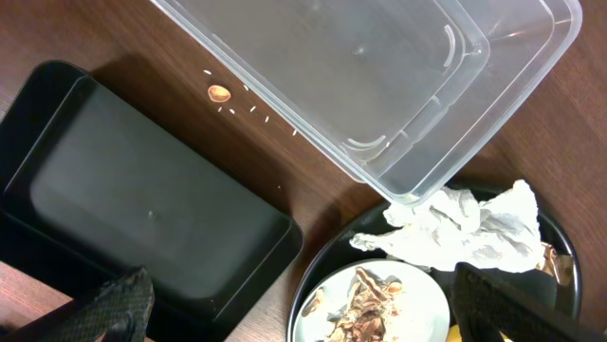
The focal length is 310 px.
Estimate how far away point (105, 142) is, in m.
0.296
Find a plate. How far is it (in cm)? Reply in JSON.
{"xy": [424, 323], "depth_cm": 36.8}
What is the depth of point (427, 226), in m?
0.317
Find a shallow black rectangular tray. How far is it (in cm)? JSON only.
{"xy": [119, 202], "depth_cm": 31.2}
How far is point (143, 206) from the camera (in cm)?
31.6
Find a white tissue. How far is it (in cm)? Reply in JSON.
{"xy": [458, 229], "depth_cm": 31.8}
